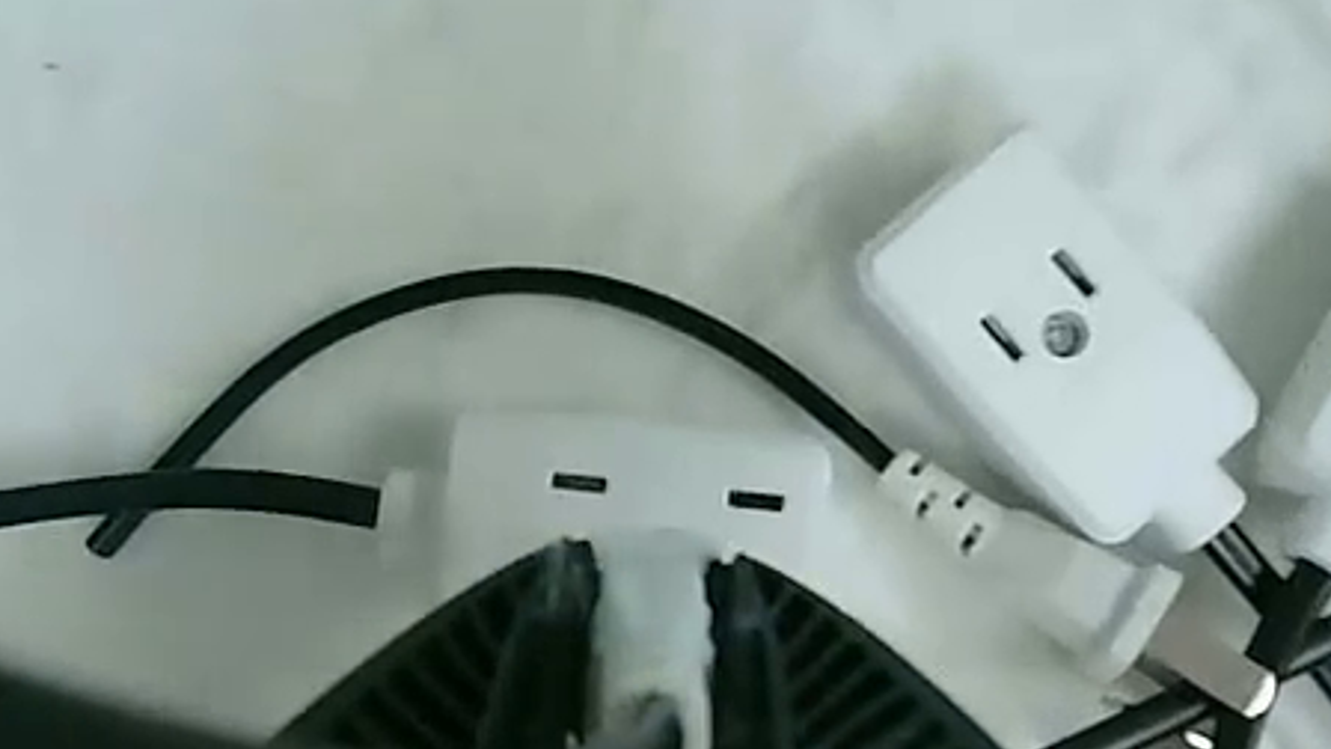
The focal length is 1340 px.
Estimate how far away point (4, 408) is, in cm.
18.0
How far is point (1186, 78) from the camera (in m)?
0.19
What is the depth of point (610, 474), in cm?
17.8
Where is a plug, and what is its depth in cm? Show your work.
Pixel: (1091, 384)
Edges: (926, 199), (1217, 529)
Apparent span = √((1217 − 926)² + (529 − 199)²) = 440 px
Physical span ≈ 5.5 cm
Distance = focal length × physical span / apparent span = 1340 × 5.5 / 440 = 16.8 cm
